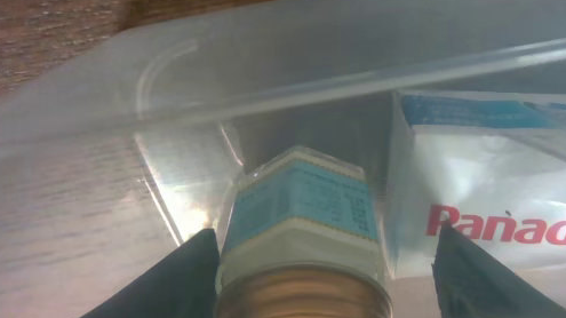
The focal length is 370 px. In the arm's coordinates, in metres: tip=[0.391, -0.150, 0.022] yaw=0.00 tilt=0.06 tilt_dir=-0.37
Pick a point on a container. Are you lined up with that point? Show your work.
Container: pixel (111, 151)
Going straight down, the gripper lands at: (325, 173)
Offset right in the image ≈ -0.068 m
Offset up in the image ≈ 0.010 m
Image right, in the arm's axes = (cos(yaw), sin(yaw)) = (cos(0.00), sin(0.00)) = (1.000, 0.000)
Image up, in the arm's axes = (-sin(yaw), cos(yaw)) = (0.000, 1.000)
Move = offset right × image right + offset up × image up = -0.068 × (1.000, 0.000) + 0.010 × (0.000, 1.000) = (-0.068, 0.010) m
New position = tip + move = (0.391, -0.150) + (-0.068, 0.010) = (0.323, -0.140) m
Distance to move = √((-0.068)² + 0.010²) = 0.069 m
Lined up (within 0.02 m)? 0.069 ≥ 0.02, so no
